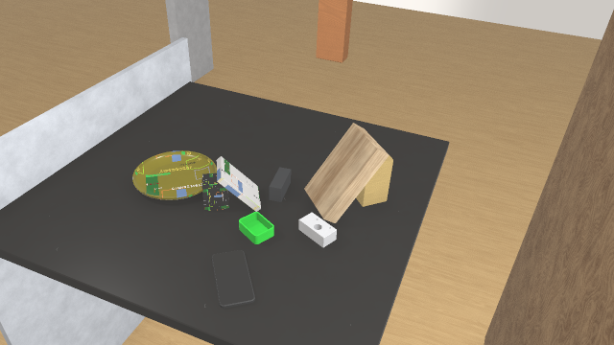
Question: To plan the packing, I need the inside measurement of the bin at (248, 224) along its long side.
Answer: 7 cm

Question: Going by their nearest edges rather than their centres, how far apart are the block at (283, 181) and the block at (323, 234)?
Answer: 10 cm

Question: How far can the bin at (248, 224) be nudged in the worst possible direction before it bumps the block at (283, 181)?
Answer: 8 cm

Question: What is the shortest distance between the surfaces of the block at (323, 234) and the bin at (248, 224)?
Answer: 6 cm

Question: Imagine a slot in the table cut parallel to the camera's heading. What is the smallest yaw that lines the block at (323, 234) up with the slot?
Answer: 45°

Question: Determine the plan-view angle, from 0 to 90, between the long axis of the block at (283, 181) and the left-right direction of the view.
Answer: 76°

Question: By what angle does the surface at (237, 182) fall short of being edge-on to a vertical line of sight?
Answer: 42°

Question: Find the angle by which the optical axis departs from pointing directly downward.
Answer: 55°

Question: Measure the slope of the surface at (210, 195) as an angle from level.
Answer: 90°

